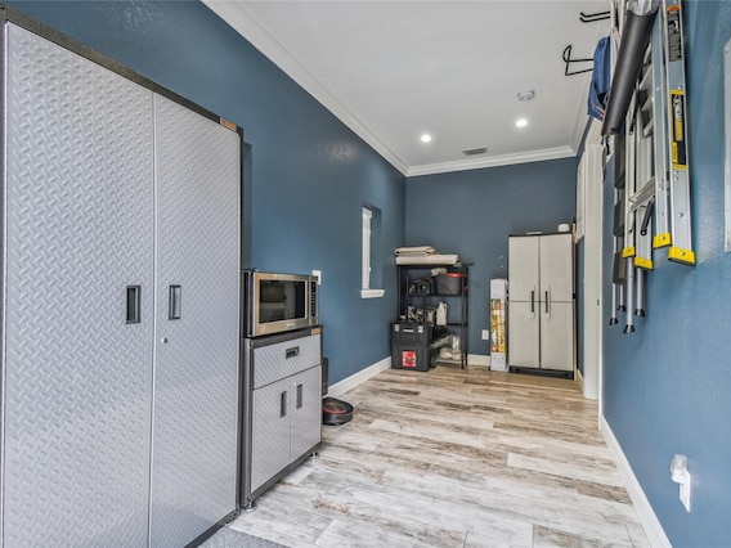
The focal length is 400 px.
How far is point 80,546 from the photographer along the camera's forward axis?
1211 millimetres

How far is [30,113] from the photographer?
1.09 meters

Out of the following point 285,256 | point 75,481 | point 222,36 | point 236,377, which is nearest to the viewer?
point 75,481

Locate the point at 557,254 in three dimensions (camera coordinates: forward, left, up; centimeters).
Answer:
(483, -229, 24)

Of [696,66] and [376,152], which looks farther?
[376,152]

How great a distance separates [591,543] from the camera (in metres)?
1.73

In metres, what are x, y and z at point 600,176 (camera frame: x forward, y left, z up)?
(3.71, -2.15, 0.89)

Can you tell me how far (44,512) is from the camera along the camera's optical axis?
112 cm

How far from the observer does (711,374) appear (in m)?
1.19

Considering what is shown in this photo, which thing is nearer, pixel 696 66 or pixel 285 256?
pixel 696 66

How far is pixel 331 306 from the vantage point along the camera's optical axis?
3.74 m

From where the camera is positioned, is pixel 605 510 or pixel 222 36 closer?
pixel 605 510

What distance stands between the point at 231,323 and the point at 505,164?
4.68 m

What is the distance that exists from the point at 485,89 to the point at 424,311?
286cm

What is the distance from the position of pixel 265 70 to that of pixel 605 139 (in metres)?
2.49

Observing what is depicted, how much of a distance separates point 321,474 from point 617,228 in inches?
85.4

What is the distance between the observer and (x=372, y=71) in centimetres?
326

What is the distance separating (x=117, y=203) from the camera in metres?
1.33

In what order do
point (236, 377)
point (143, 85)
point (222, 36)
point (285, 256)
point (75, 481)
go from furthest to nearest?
point (285, 256) → point (222, 36) → point (236, 377) → point (143, 85) → point (75, 481)

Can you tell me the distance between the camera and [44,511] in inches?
44.2

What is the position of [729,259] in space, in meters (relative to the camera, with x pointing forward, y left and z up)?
(1.07, -0.95, 0.04)

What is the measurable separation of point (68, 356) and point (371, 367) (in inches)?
143

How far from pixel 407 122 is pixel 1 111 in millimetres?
3735
